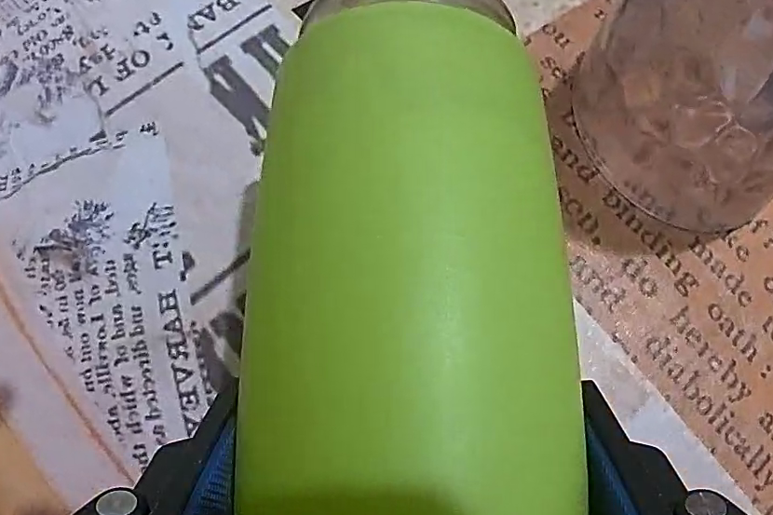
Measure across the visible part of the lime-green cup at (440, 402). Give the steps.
Physical size ≈ 5.9 cm
Opposite edges: (238, 402), (582, 402)
Size in pixels = 582 - 238 = 344 px
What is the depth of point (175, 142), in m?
0.162
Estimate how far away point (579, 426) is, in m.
0.093
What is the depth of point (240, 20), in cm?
18.2
